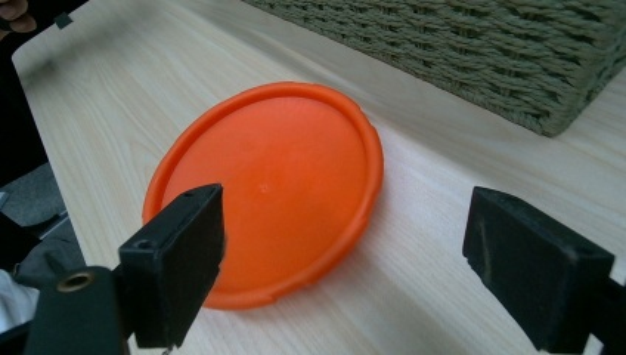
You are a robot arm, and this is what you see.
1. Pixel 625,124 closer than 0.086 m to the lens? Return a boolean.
False
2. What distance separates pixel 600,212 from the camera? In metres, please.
0.146 m
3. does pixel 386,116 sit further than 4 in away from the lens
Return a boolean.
True
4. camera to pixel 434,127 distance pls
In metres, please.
0.195 m
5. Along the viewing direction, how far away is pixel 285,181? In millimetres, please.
201 mm
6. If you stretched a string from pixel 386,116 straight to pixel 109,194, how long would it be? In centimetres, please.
21.6 cm
